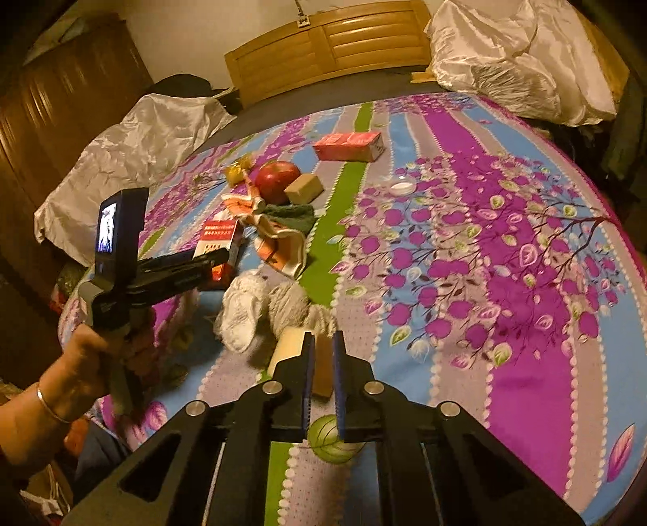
Operator: At what distance from the camera does the spot at x=223, y=126 appear (millimeters)?
Robot: 1328
Operator: Which is the more distant of the spot at x=234, y=98 and the spot at x=399, y=293?
Robot: spot at x=234, y=98
Operator: depth of the spot at x=359, y=126 relative to the spot at x=306, y=269, how much more
In millimeters, please.
Robot: 276
